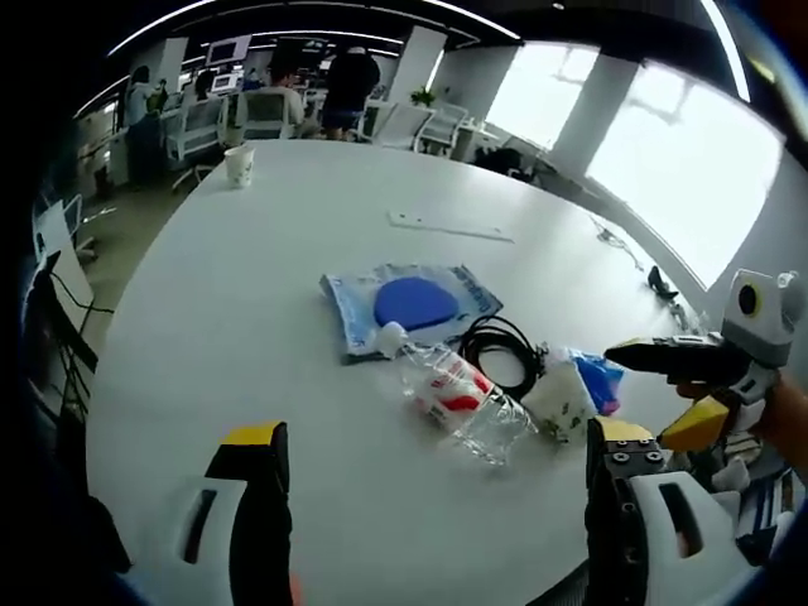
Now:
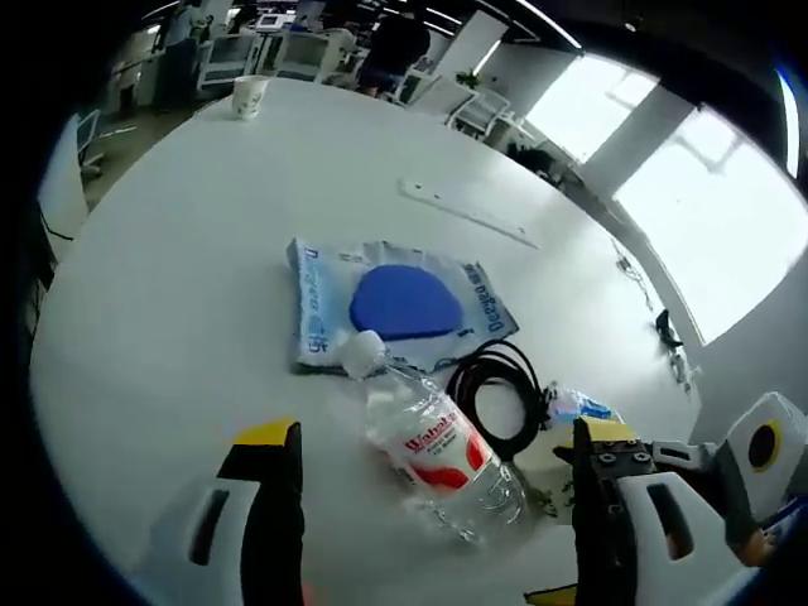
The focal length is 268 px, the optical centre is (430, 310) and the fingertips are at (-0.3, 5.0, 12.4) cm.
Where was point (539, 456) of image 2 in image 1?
[540, 391]
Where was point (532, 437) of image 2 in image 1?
[532, 383]
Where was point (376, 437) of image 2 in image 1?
[412, 394]
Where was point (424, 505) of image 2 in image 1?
[457, 440]
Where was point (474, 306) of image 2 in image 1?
[465, 296]
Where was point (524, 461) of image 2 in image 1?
[529, 397]
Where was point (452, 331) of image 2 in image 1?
[452, 317]
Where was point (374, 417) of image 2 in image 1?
[408, 382]
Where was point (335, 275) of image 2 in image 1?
[358, 294]
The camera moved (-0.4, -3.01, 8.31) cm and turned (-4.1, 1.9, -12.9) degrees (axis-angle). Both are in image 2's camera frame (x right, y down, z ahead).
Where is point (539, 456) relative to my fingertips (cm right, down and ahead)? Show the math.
Match in image 1: (540, 391)
Lens distortion: too large to triangulate
Depth by eye: about 18.9 cm
Right of the camera: about 9.3 cm
Down from the camera: about 12.3 cm
Offset = (right, down, depth) - fingertips = (9.3, 12.3, 18.9) - (-0.3, 5.0, 12.4) = (9.6, 7.3, 6.5) cm
Is that point where the fingertips would close? no
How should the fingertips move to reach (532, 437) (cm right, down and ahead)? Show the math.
Match in image 1: (532, 383)
Lens distortion: too large to triangulate
Depth by eye: about 22.3 cm
Right of the camera: about 9.8 cm
Down from the camera: about 12.1 cm
Offset = (right, down, depth) - fingertips = (9.8, 12.1, 22.3) - (-0.3, 5.0, 12.4) = (10.1, 7.1, 9.9) cm
Is that point where the fingertips would close? no
